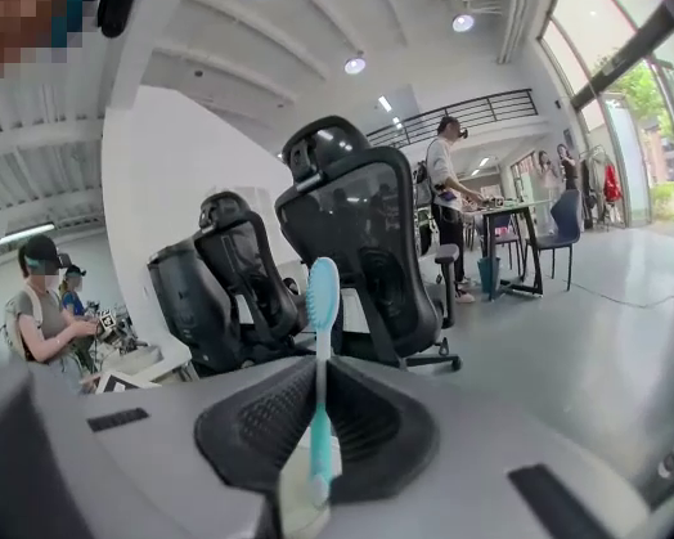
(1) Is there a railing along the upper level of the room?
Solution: Yes, there is.
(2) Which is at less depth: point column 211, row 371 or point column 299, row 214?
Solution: point column 299, row 214
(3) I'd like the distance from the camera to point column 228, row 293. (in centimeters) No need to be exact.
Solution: 98
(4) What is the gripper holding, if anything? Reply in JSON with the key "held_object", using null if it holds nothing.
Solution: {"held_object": "toothbrush"}
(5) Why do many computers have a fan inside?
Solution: A fan moves hot air away so the parts don't overheat.
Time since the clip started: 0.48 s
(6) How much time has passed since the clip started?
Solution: 0.48 s
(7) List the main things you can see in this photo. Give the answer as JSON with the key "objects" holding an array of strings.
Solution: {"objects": ["toothbrush", "gripper", "office chairs", "people", "table", "blue chair", "railing", "ceiling lights", "windows", "clothes rack"]}
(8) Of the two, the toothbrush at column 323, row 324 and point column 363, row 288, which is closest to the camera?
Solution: toothbrush at column 323, row 324
